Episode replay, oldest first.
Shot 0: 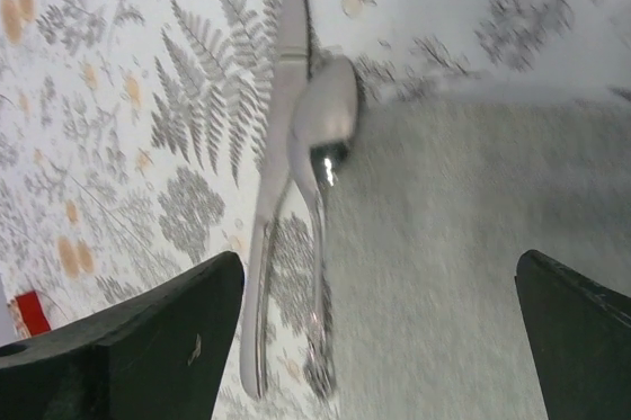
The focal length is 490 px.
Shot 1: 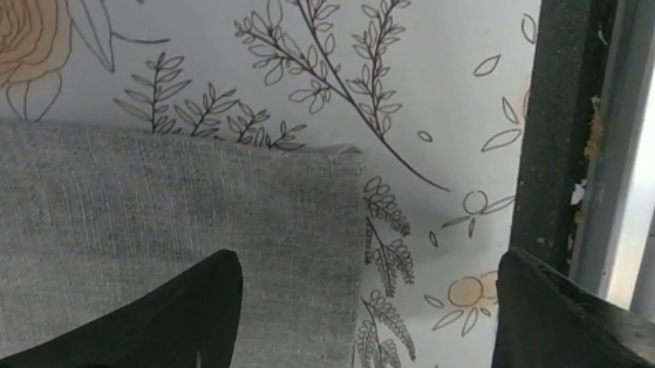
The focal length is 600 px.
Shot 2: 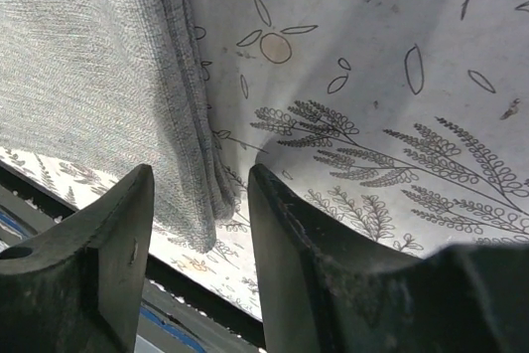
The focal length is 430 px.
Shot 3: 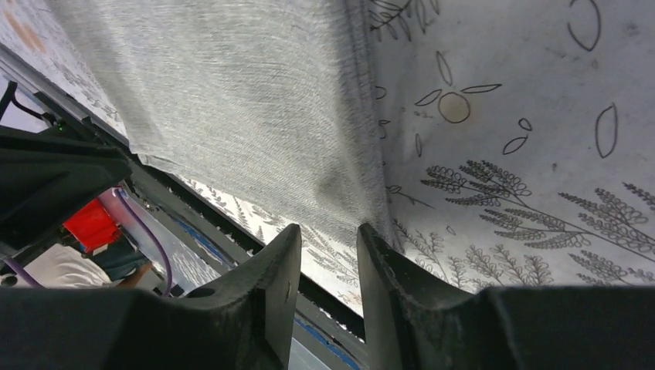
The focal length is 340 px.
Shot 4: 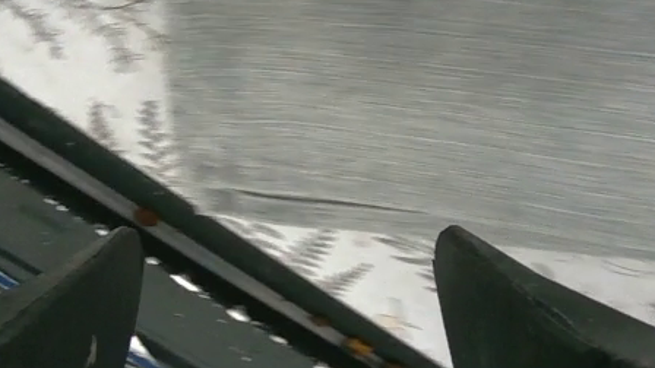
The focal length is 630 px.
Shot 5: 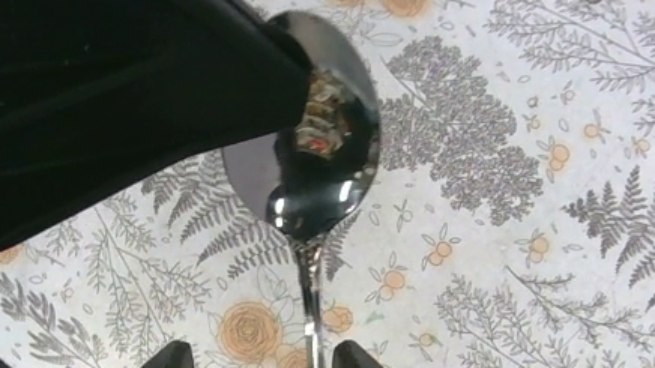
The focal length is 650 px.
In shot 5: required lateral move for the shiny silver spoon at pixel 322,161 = right
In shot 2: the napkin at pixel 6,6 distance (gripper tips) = 9.6cm
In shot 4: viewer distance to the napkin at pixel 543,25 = 16.9cm
